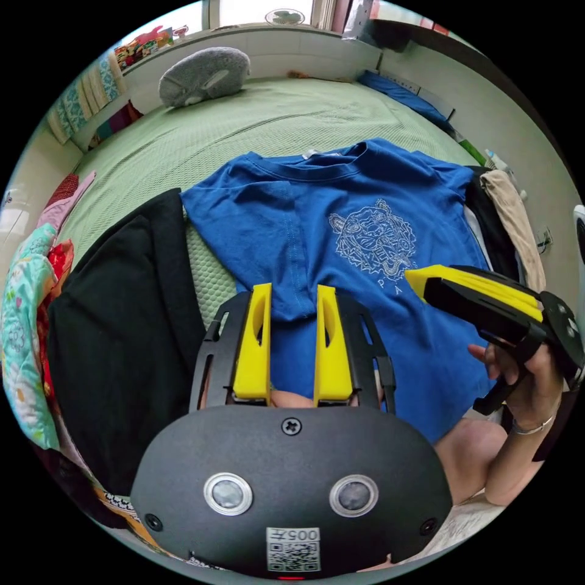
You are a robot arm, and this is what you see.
Operator: What's the depth of point (164,234) in this frame in cm?
Robot: 17.5
Operator: Give me the range from the camera to point (284,146). Measure in cm.
Robot: 29.0
Operator: How far away from the viewer does point (356,244) sit in cm?
Robot: 23.0
